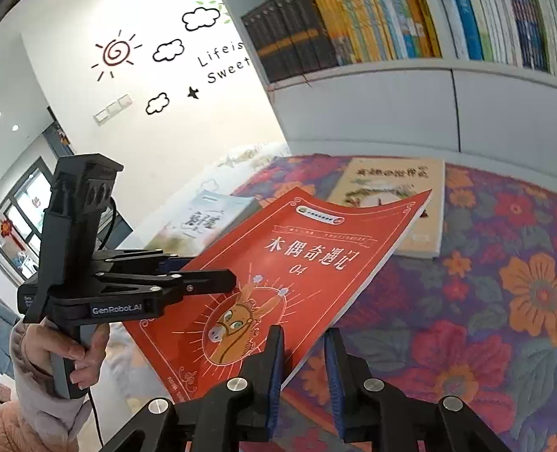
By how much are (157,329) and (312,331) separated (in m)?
0.134

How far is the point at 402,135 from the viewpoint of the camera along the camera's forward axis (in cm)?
49.4

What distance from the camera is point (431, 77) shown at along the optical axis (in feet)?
1.196

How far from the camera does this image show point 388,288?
0.247 m

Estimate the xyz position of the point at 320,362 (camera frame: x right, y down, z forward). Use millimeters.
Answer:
(38, 125, 214)

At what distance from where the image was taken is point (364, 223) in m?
0.185

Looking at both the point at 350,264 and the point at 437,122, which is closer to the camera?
the point at 350,264

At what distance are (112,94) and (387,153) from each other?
1.630 meters

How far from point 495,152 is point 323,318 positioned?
485 millimetres

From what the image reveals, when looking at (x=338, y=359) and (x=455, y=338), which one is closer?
(x=338, y=359)

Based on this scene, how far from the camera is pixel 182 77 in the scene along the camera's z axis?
1513 mm

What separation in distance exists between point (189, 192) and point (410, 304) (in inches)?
28.10

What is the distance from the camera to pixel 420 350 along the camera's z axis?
182 mm

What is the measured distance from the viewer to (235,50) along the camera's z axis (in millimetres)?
1692

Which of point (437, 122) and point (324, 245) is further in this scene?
point (437, 122)

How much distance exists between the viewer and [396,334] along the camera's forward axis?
204mm

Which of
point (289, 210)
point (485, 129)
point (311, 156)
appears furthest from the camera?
point (311, 156)

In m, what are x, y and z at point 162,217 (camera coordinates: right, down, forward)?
(-0.338, -0.034, 0.711)

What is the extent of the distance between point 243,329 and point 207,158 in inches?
70.31

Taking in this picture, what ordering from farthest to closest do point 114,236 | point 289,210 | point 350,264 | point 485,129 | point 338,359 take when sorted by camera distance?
point 114,236 → point 485,129 → point 289,210 → point 350,264 → point 338,359

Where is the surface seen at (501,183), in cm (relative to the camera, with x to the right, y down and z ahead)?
(34.2, -8.5, 29.2)

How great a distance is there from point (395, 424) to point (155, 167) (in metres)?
1.785

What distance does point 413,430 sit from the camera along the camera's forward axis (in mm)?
43
